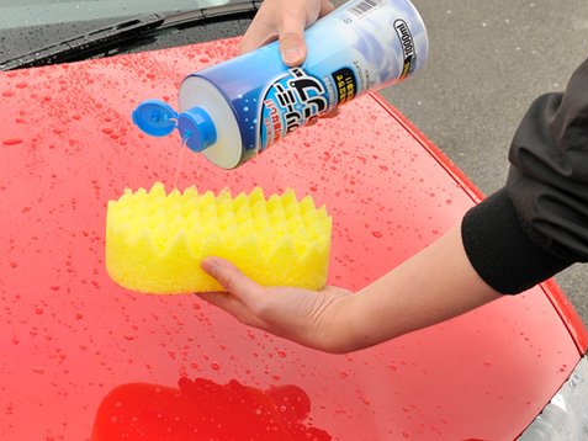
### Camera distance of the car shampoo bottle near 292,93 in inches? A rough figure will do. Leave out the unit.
46

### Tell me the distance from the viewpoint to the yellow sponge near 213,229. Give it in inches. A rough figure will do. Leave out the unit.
45

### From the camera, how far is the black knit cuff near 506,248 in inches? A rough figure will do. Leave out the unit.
41

